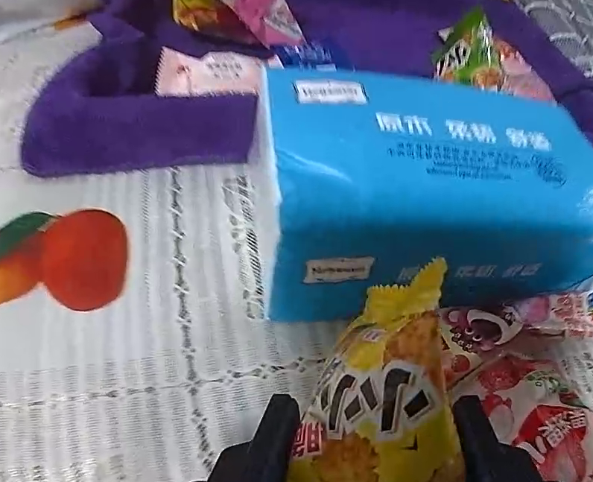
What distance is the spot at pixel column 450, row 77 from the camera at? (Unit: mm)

250 millimeters

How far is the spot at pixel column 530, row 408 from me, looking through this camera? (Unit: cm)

13.8 centimeters

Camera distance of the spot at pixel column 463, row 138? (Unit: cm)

16.2 centimeters

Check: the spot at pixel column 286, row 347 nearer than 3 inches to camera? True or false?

False

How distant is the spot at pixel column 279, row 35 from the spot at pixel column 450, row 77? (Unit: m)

0.107 meters

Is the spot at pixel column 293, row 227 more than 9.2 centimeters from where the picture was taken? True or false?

True

